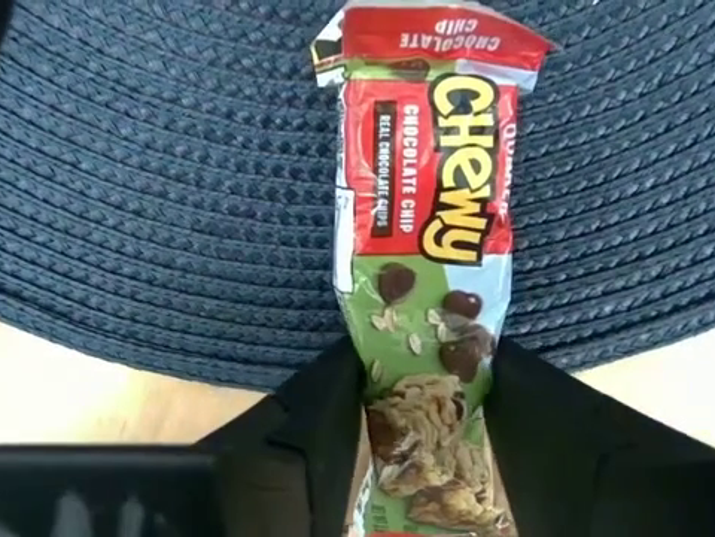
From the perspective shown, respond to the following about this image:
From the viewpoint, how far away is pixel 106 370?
0.12 m

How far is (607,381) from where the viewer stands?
0.387 ft

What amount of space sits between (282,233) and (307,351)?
30 mm

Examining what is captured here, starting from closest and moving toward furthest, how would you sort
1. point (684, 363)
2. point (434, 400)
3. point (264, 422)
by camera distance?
point (264, 422) < point (434, 400) < point (684, 363)

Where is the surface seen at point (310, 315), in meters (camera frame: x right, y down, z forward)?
(-0.011, 0.011, 0.115)

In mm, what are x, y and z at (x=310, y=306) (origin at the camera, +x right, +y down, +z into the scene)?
(-11, 9, 115)

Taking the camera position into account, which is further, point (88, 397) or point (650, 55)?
point (88, 397)

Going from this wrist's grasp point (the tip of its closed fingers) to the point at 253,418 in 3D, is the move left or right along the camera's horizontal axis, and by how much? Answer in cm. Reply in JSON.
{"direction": "left", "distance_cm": 3.0}

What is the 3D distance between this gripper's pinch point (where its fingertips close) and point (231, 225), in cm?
5.3

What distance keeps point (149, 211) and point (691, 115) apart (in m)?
0.12

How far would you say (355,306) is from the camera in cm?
9.1

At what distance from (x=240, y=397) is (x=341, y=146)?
71mm

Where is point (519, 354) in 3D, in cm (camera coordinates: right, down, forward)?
(3.1, 1.6, 9.1)

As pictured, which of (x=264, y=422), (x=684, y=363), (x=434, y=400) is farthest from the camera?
(x=684, y=363)

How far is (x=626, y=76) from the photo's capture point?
96mm

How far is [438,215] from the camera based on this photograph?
3.38 inches

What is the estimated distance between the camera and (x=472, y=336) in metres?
0.09

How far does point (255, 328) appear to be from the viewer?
0.384ft

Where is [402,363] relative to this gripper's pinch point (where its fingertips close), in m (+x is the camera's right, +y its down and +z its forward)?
(-0.007, -0.002, -0.018)

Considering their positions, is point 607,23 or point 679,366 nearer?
point 607,23

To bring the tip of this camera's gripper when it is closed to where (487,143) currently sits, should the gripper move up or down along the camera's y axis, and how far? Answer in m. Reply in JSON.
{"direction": "up", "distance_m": 0.042}

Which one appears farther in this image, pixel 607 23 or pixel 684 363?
pixel 684 363

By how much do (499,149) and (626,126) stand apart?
1.41 inches

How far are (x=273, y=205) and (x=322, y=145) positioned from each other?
0.02 meters

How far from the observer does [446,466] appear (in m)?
0.09

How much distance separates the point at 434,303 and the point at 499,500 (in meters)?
0.04

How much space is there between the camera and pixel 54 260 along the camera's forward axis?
0.376ft
